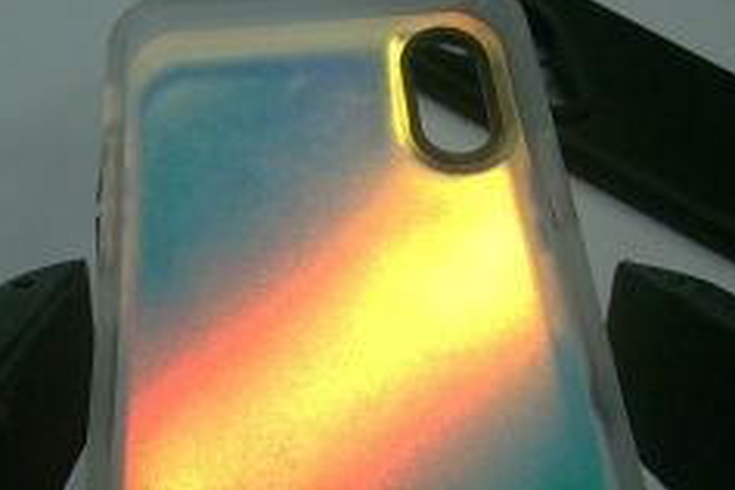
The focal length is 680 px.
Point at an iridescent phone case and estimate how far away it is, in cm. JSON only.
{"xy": [336, 386], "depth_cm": 8.1}
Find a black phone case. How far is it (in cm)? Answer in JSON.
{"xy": [708, 153], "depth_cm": 21.8}
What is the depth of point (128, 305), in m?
0.09
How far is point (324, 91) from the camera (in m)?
0.10
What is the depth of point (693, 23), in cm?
26.6
